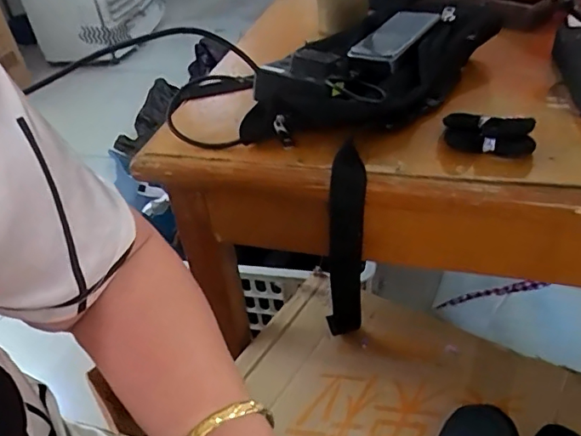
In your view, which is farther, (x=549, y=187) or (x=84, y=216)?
(x=549, y=187)

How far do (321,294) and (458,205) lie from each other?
332 millimetres

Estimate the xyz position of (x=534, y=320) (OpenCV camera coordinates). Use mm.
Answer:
(415, 175, 887)

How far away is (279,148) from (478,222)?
0.187 metres

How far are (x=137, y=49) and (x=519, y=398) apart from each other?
1.960 m

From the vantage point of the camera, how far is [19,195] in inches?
9.12

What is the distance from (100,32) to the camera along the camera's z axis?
206.5 centimetres

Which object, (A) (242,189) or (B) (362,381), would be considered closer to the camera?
(A) (242,189)

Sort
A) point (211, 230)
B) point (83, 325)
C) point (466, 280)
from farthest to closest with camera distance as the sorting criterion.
point (466, 280) > point (211, 230) > point (83, 325)

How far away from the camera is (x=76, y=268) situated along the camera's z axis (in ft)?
0.905

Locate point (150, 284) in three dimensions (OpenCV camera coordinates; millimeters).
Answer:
(-85, 40, 315)

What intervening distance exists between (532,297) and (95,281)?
0.808 meters

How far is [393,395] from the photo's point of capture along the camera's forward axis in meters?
0.579

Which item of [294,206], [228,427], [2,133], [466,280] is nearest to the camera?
[2,133]

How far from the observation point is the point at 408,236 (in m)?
0.468

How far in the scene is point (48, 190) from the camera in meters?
0.248

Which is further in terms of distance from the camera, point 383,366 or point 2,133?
point 383,366

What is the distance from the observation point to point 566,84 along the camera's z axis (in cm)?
54.0

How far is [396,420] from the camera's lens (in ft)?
1.834

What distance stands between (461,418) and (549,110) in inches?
11.88

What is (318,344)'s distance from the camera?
649 millimetres

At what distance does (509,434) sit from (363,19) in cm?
48.5

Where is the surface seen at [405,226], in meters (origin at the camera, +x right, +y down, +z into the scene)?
(0.101, 0.008, 0.458)
